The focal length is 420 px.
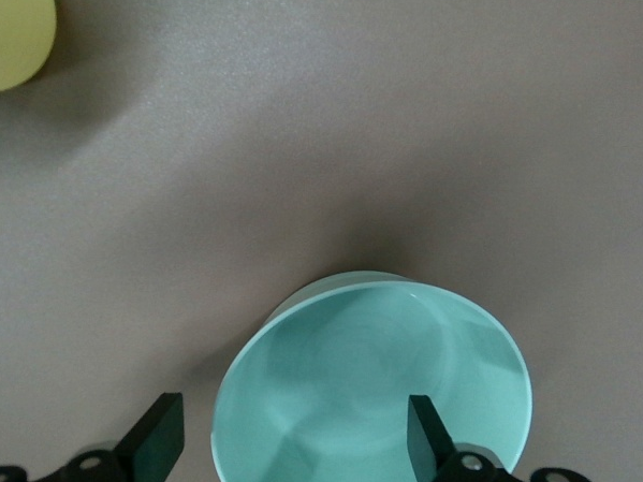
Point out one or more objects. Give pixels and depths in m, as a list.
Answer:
- cup (9, 34): 0.130 m
- bowl (374, 394): 0.194 m

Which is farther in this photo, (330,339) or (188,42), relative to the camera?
(330,339)

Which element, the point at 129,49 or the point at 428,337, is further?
the point at 428,337

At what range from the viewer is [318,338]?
185 millimetres

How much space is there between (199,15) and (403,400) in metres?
0.181

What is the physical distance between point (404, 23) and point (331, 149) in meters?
0.053

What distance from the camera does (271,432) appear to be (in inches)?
7.09

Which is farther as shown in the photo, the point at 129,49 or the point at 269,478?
the point at 269,478

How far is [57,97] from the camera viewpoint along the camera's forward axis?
0.149m

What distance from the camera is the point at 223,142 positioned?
15.8 cm

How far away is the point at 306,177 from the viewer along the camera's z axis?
0.165 metres

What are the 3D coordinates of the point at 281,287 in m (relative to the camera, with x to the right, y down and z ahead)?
(-0.017, 0.020, 0.177)

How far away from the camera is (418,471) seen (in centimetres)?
13.1

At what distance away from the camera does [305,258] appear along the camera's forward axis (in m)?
0.174

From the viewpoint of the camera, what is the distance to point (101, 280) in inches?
6.61

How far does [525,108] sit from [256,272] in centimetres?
12.7

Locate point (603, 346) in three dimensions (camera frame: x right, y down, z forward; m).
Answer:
(0.139, 0.052, 0.201)

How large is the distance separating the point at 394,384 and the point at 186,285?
0.105 m
